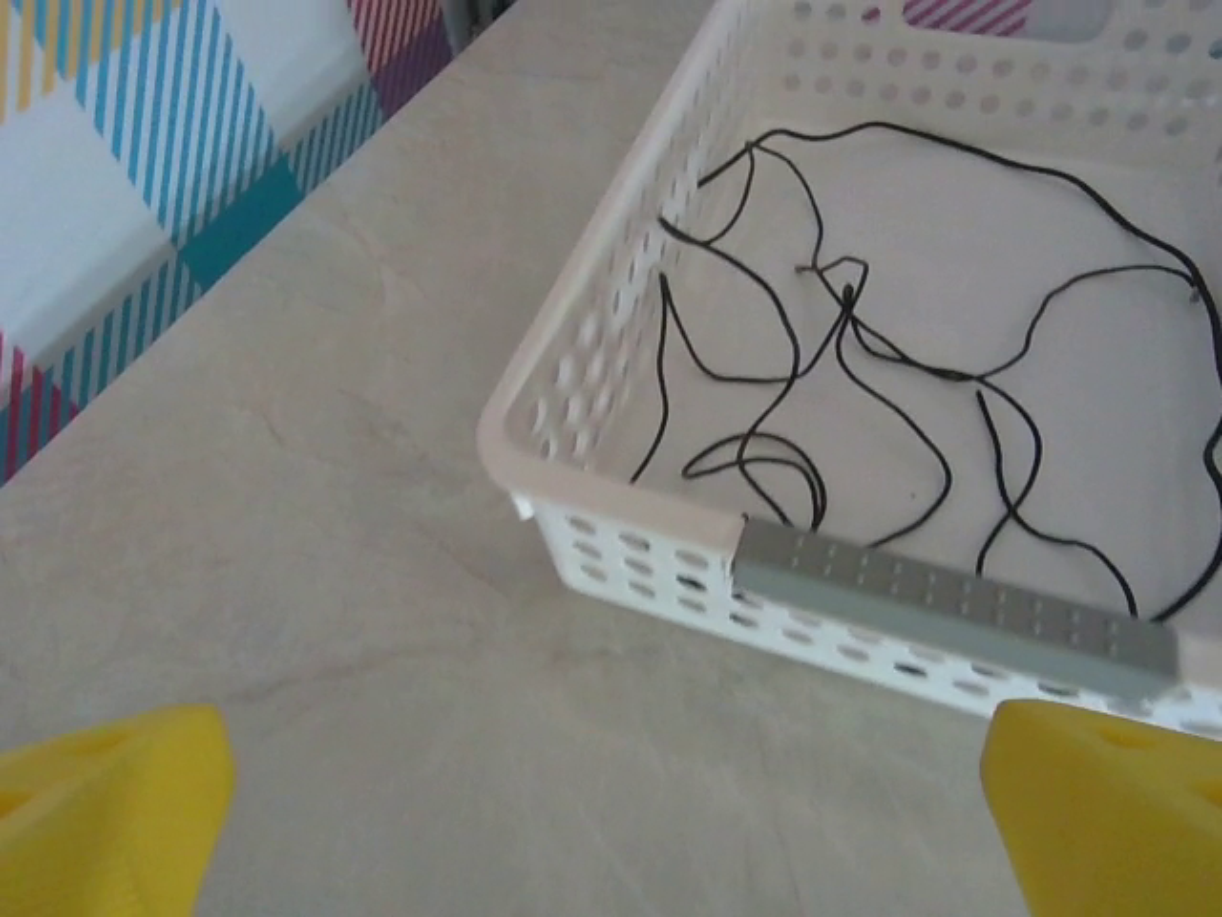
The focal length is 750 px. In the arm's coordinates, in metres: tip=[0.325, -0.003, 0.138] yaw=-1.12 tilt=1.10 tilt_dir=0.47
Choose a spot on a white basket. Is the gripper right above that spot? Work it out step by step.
White basket: pixel (564, 325)
Spot straight below the gripper: (624, 887)
Gap right in the image ≈ -0.011 m
Gap up in the image ≈ 0.117 m
Image right, in the arm's axes = (cos(yaw), sin(yaw)) = (cos(-1.12), sin(-1.12)) = (0.436, -0.900)
Image up, in the arm's axes = (-sin(yaw), cos(yaw)) = (0.900, 0.436)
Move = gap right × image right + gap up × image up = -0.011 × (0.436, -0.900) + 0.117 × (0.900, 0.436) = (0.101, 0.061) m
Target = tip + move = (0.325, -0.003) + (0.101, 0.061) = (0.426, 0.058) m
Distance to move = √(0.101² + 0.061²) = 0.118 m
Lined up (within 0.02 m)? 0.118 ≥ 0.02, so no
